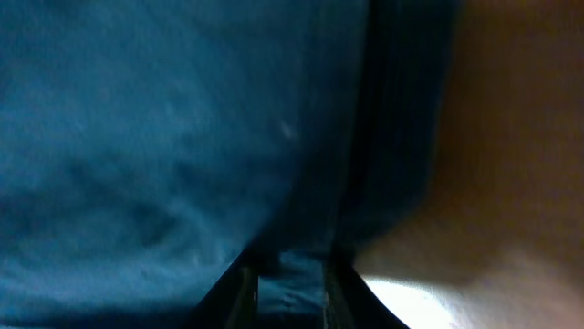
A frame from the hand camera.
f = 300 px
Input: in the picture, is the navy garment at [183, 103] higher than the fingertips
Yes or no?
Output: yes
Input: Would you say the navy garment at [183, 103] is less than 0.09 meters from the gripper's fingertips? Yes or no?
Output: yes
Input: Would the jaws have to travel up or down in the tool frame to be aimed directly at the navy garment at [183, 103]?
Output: up
